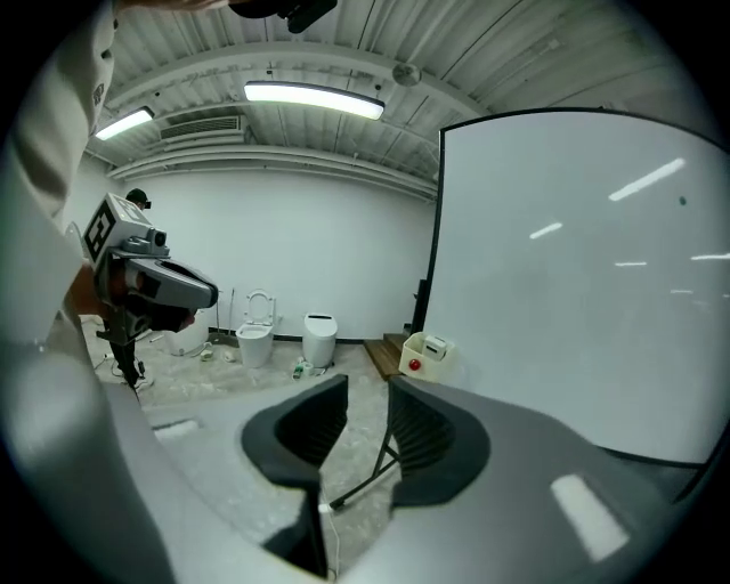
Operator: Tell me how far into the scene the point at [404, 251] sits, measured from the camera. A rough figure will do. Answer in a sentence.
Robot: I'd estimate 2.7 meters.
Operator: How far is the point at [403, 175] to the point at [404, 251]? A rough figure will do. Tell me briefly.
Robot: Approximately 1.2 meters.
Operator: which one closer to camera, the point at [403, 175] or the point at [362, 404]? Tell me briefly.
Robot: The point at [362, 404], I think.
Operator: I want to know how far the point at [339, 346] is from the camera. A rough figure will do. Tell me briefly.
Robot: Roughly 2.5 meters.
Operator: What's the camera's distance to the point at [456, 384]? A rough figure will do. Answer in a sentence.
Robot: The depth is 0.4 meters.
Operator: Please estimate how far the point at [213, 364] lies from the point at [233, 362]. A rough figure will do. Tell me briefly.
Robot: Estimated: 0.2 meters.
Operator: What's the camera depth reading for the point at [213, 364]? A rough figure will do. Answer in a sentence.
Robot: The camera is 1.4 meters from the point at [213, 364].
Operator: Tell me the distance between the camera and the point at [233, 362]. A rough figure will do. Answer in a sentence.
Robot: I'd estimate 1.6 meters.
